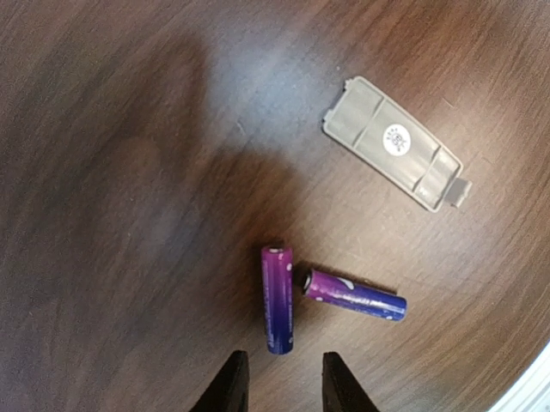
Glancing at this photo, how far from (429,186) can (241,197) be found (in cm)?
7.0

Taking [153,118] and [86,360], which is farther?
[86,360]

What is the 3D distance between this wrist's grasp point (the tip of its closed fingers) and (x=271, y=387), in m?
0.038

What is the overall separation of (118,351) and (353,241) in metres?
0.116

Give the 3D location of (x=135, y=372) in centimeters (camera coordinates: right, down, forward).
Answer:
(-7.1, 7.6, 11.3)

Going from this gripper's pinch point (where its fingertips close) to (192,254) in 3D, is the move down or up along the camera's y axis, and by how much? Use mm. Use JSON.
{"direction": "up", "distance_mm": 38}

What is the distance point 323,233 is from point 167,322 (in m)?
0.073

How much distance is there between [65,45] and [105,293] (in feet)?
0.344

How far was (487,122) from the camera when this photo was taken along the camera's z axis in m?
0.098

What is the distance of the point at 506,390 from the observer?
0.140m

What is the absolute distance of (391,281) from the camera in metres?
0.110

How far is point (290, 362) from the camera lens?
0.380 ft

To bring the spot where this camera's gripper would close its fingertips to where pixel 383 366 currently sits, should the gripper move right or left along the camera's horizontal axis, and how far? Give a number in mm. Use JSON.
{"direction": "right", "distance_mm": 48}

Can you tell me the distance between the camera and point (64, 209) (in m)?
0.095

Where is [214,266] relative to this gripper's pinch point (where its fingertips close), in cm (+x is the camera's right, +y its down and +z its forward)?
(-2.6, -3.4, 1.1)

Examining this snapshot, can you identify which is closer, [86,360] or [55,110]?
[55,110]

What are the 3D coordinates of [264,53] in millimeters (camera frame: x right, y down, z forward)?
(-6, -55, 89)

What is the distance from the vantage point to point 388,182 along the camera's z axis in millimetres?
101

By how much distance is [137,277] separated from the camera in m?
0.103

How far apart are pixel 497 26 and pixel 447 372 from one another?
17.9cm

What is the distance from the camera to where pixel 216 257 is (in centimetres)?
10.3

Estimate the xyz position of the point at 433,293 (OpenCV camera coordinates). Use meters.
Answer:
(0.067, 0.035, 0.113)

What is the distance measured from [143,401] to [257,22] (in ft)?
0.589

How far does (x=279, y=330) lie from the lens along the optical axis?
100mm
